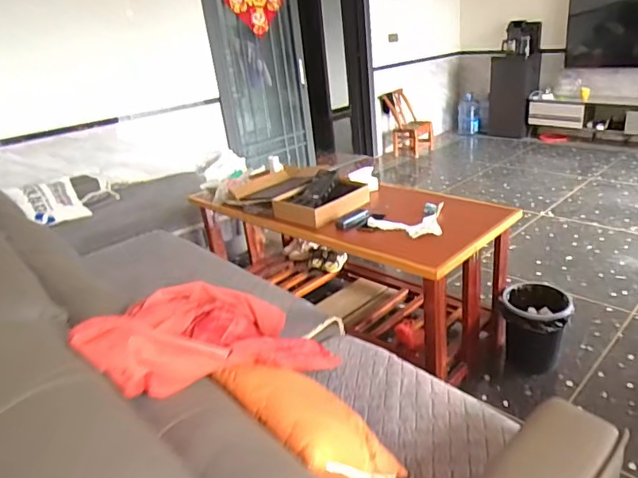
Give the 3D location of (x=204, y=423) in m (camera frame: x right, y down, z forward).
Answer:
(-0.204, 0.331, 0.882)

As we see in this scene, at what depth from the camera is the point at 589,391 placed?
168.6cm

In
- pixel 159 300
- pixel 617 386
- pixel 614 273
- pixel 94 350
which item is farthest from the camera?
pixel 614 273

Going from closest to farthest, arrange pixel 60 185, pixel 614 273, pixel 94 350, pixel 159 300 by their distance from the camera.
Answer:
pixel 94 350, pixel 159 300, pixel 614 273, pixel 60 185

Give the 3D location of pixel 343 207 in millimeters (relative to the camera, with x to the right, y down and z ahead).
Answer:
(94, -120, 1833)

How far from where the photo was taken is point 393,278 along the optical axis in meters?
2.43

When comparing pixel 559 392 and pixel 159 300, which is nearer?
pixel 159 300

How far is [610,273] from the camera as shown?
7.483 ft

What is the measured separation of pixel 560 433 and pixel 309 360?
628 mm

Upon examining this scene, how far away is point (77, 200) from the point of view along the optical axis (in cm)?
259.7

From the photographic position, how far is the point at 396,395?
1258mm

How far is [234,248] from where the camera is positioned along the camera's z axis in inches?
104.20

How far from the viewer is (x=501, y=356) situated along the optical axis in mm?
1884

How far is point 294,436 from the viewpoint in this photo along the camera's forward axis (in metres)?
0.87

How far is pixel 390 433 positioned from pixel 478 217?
0.91 metres

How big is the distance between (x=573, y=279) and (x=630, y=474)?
3.578 feet

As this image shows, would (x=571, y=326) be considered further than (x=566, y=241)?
No

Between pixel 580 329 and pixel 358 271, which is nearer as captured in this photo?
pixel 580 329

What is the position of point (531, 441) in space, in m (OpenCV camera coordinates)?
(0.413, 0.394, 0.915)

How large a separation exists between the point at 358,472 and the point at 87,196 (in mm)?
2253

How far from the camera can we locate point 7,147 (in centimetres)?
251.6

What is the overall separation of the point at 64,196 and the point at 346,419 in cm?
209.5

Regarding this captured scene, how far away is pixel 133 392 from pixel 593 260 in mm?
2311
